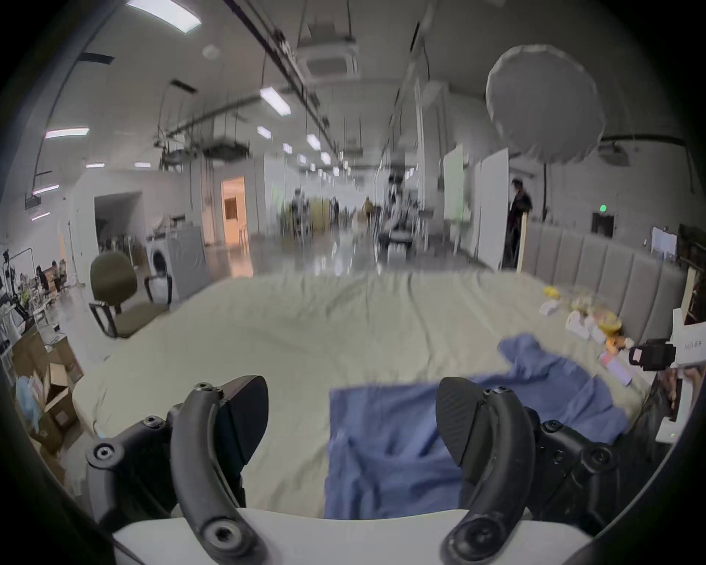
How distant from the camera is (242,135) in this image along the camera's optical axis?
5524 millimetres

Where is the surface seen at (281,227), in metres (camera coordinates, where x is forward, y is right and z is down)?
(6.771, -2.477, -1.907)

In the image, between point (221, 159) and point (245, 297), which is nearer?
point (245, 297)

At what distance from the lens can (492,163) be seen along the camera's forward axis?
244.1 cm

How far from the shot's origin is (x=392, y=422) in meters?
0.31

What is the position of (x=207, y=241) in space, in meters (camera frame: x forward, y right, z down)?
(6.207, -5.194, -1.492)

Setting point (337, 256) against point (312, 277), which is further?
point (337, 256)

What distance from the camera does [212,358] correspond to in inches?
18.45

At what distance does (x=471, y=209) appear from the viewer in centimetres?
352.6

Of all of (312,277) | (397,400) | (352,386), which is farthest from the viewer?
(312,277)

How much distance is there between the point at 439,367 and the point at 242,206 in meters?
7.84

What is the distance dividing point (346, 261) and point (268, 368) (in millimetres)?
3259

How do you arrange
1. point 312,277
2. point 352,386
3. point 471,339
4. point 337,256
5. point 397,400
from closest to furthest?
point 397,400 → point 352,386 → point 471,339 → point 312,277 → point 337,256

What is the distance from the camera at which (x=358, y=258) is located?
3.80 meters

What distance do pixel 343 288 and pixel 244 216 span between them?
7.17m

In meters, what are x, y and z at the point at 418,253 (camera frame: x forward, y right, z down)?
(3.994, 1.290, -0.582)

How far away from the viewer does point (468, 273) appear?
3.700 ft

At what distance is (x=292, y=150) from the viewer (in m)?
6.45

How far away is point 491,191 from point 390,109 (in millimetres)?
5707

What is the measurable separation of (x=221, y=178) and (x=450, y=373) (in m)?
8.62

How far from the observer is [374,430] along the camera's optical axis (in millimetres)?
300

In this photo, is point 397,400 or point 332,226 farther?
point 332,226

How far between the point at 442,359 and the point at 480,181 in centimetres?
374.9
